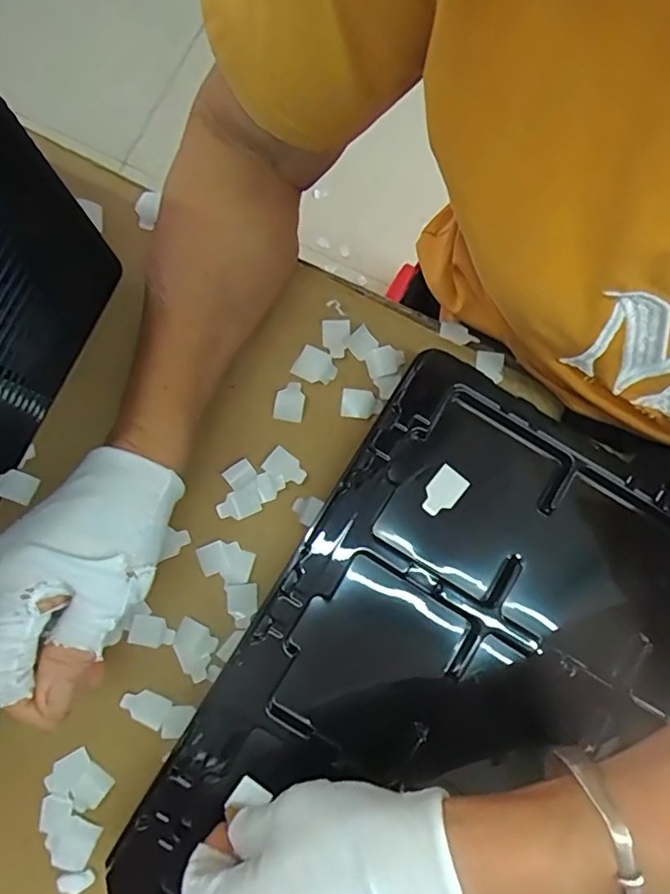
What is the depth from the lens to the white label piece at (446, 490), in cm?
31.6
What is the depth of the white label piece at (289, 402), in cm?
35.4
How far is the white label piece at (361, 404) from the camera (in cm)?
35.8
